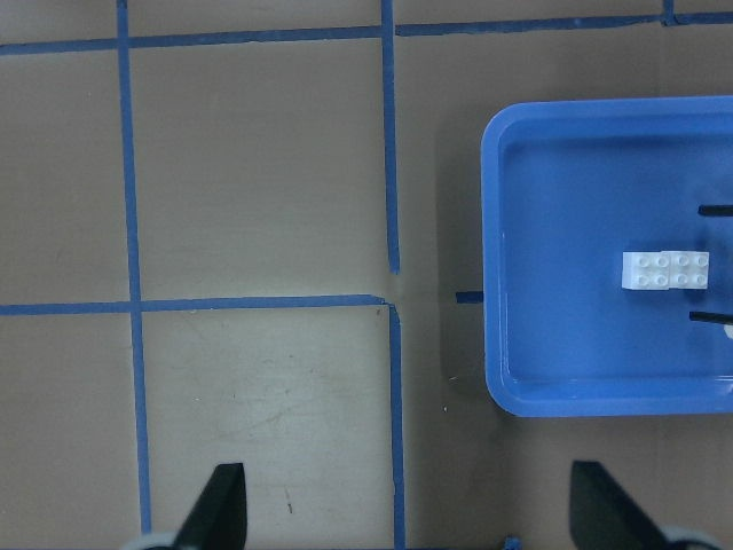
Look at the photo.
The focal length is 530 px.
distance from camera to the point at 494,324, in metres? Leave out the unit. 0.450
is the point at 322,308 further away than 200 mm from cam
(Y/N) Y
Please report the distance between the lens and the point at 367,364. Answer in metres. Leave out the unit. 0.489
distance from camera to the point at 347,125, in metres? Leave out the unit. 0.479
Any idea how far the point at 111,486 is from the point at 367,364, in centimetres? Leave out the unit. 27.0
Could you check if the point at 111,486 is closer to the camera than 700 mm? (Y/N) Y
